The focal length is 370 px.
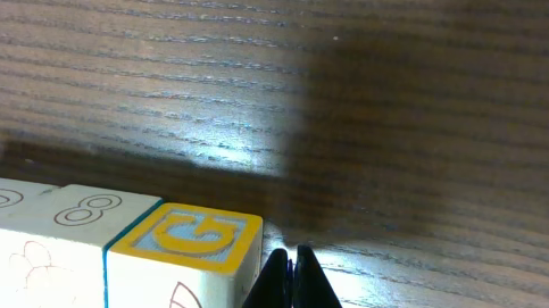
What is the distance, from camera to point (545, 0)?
80 millimetres

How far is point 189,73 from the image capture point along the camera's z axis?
0.326 feet

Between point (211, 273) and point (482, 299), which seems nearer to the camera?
point (211, 273)

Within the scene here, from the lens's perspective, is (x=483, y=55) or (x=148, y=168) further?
(x=148, y=168)

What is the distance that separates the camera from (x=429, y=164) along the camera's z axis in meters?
0.09

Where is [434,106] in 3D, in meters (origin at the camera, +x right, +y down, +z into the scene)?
(0.040, -0.012, 0.090)

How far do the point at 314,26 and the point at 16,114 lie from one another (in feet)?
0.30

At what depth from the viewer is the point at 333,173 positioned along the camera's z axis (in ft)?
0.32

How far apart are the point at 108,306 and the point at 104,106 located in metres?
0.05

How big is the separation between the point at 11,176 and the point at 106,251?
0.194 ft

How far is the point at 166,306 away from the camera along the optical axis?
0.08 m

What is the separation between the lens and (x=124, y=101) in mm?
105

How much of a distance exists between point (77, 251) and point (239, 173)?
43 mm

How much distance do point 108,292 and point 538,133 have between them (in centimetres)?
10.7

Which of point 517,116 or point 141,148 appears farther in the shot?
point 141,148

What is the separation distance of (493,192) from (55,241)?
10.6 centimetres

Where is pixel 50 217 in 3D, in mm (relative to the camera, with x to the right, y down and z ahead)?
(-55, 16, 93)

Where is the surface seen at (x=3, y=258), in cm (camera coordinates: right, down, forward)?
(-6.2, 2.4, 8.7)

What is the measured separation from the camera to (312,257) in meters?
0.09

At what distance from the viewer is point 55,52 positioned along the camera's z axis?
0.10 metres

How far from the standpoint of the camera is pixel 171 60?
3.92 inches
